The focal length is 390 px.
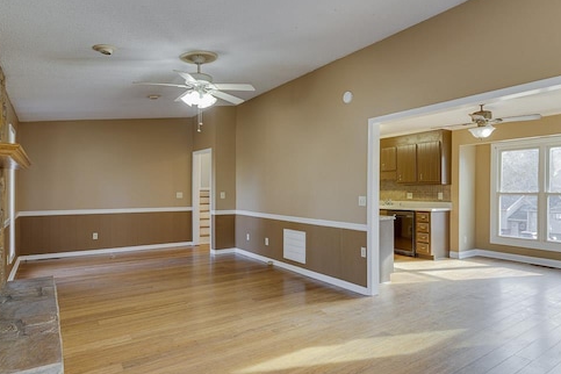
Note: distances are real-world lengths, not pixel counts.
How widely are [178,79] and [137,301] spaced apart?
288cm

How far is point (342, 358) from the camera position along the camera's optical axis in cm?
287

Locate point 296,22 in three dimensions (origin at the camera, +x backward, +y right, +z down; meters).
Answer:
(-3.65, 0.16, -1.53)

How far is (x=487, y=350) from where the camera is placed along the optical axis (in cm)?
294

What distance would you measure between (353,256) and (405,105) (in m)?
1.91

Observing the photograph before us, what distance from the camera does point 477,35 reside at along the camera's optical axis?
3.34 metres

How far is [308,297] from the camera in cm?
446

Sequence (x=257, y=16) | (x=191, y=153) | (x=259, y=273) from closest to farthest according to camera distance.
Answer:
(x=257, y=16), (x=259, y=273), (x=191, y=153)

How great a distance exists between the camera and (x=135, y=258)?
7.04 m

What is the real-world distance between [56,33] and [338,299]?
12.7 ft

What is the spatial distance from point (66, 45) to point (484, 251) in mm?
7175

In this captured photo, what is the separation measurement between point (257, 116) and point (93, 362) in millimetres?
4753

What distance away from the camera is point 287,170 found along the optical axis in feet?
19.6

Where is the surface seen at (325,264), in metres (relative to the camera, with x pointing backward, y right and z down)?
(-5.20, 0.62, 1.05)

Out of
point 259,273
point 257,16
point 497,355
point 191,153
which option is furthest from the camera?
point 191,153

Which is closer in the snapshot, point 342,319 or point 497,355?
point 497,355

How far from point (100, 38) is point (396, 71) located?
2990 millimetres

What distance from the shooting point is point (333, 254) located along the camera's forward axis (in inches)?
199

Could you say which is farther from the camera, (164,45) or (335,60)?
(335,60)

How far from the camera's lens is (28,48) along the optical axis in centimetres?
396

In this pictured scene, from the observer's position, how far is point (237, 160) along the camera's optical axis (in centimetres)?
750

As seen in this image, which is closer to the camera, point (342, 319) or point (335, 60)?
point (342, 319)

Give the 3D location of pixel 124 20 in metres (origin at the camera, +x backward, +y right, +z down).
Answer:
(-3.44, -1.34, -1.44)
